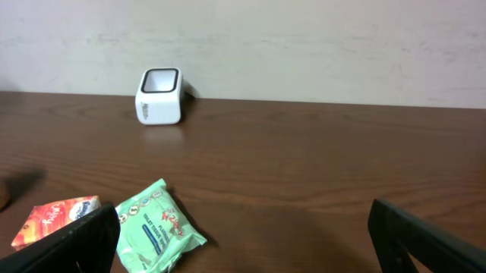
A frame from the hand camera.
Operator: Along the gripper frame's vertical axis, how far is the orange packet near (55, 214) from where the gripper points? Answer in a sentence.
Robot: The gripper should go 4.8 inches down.
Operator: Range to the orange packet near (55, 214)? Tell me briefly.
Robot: Depth: 10.7 inches.
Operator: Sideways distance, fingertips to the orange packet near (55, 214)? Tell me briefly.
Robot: Looks like 8.2 inches to the left.
